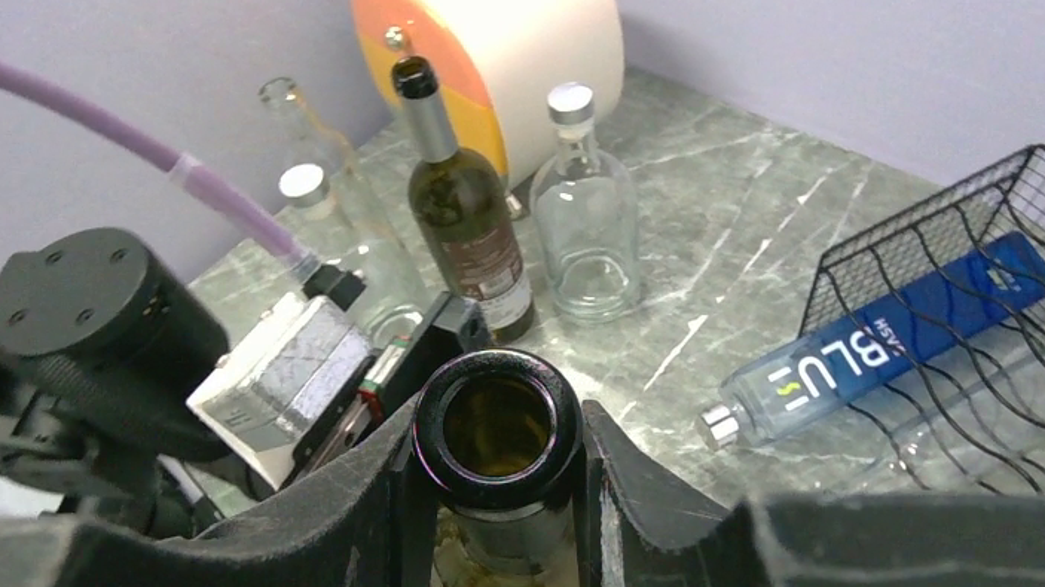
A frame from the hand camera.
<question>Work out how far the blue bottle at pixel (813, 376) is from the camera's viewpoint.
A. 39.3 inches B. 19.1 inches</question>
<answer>B</answer>
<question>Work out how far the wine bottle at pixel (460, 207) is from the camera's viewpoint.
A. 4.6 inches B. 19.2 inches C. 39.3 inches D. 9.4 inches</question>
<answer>B</answer>
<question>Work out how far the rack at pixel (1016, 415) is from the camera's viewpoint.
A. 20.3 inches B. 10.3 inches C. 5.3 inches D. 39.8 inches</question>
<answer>A</answer>
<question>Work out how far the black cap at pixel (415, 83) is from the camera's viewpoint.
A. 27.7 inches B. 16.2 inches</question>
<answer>B</answer>
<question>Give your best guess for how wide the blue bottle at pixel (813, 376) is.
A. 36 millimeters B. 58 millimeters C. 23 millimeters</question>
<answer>B</answer>
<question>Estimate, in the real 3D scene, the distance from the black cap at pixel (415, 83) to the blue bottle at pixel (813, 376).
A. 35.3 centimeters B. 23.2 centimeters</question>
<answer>A</answer>
